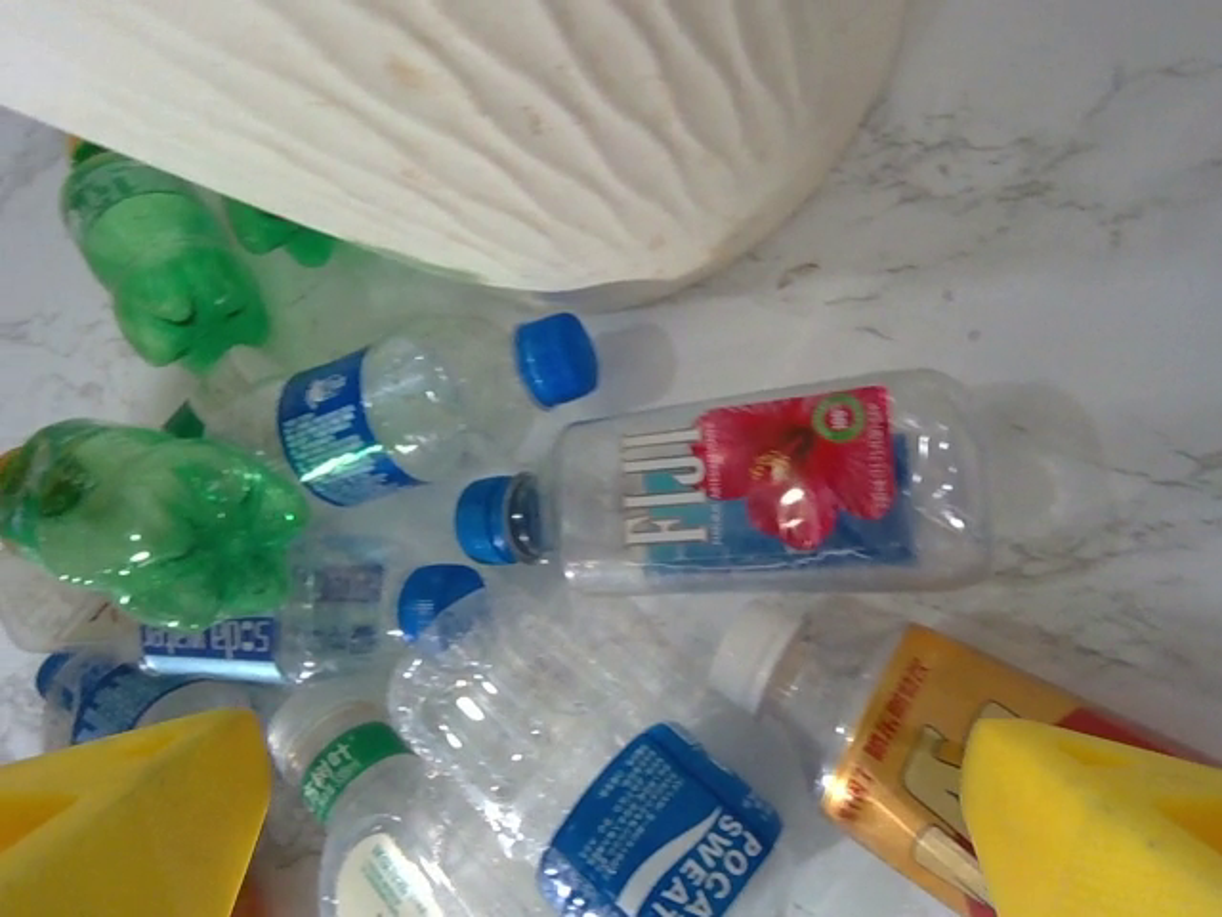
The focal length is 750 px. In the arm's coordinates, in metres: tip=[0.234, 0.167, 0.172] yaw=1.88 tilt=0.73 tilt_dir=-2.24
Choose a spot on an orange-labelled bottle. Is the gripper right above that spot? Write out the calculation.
Orange-labelled bottle: at (898, 747)
Where the gripper would land: (821, 662)
Error right in the image ≈ 0.021 m
Error up in the image ≈ -0.017 m
Image right, in the arm's axes = (cos(yaw), sin(yaw)) = (cos(1.88), sin(1.88)) = (-0.304, 0.953)
Image up, in the arm's axes = (-sin(yaw), cos(yaw)) = (-0.953, -0.304)
Move = error right × image right + error up × image up = 0.021 × (-0.304, 0.953) + (-0.017) × (-0.953, -0.304) = (0.010, 0.025) m
Target = tip + move = (0.234, 0.167) + (0.010, 0.025) = (0.244, 0.192) m
Length of the move = √(0.010² + 0.025²) = 0.027 m
Lined up (within 0.02 m)? 0.027 ≥ 0.02, so no
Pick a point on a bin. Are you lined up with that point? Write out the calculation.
Bin: at (478, 113)
Where the gripper would land: (821, 662)
Error right in the image ≈ -0.043 m
Error up in the image ≈ 0.113 m
Image right, in the arm's axes = (cos(yaw), sin(yaw)) = (cos(1.88), sin(1.88)) = (-0.304, 0.953)
Image up, in the arm's axes = (-sin(yaw), cos(yaw)) = (-0.953, -0.304)
Move = error right × image right + error up × image up = -0.043 × (-0.304, 0.953) + 0.113 × (-0.953, -0.304) = (-0.095, -0.075) m
Target = tip + move = (0.234, 0.167) + (-0.095, -0.075) = (0.139, 0.092) m
Length of the move = √((-0.095)² + (-0.075)²) = 0.121 m
Lined up (within 0.02 m)? 0.121 ≥ 0.02, so no
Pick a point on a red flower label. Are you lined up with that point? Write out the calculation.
Red flower label: at (764, 488)
Where the gripper would land: (821, 662)
Error right in the image ≈ -0.010 m
Error up in the image ≈ 0.045 m
Image right, in the arm's axes = (cos(yaw), sin(yaw)) = (cos(1.88), sin(1.88)) = (-0.304, 0.953)
Image up, in the arm's axes = (-sin(yaw), cos(yaw)) = (-0.953, -0.304)
Move = error right × image right + error up × image up = -0.010 × (-0.304, 0.953) + 0.045 × (-0.953, -0.304) = (-0.040, -0.023) m
Target = tip + move = (0.234, 0.167) + (-0.040, -0.023) = (0.194, 0.144) m
Length of the move = √((-0.040)² + (-0.023)²) = 0.046 m
Lined up (within 0.02 m)? 0.046 ≥ 0.02, so no
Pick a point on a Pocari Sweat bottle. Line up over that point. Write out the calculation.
Pocari Sweat bottle: at (573, 765)
Where the gripper would land: (821, 662)
Error right in the image ≈ -0.077 m
Error up in the image ≈ -0.035 m
Image right, in the arm's axes = (cos(yaw), sin(yaw)) = (cos(1.88), sin(1.88)) = (-0.304, 0.953)
Image up, in the arm's axes = (-sin(yaw), cos(yaw)) = (-0.953, -0.304)
Move = error right × image right + error up × image up = -0.077 × (-0.304, 0.953) + (-0.035) × (-0.953, -0.304) = (0.057, -0.063) m
Target = tip + move = (0.234, 0.167) + (0.057, -0.063) = (0.291, 0.104) m
Length of the move = √(0.057² + (-0.063)²) = 0.085 m
Already lined up (within 0.02 m)? 0.085 ≥ 0.02, so no
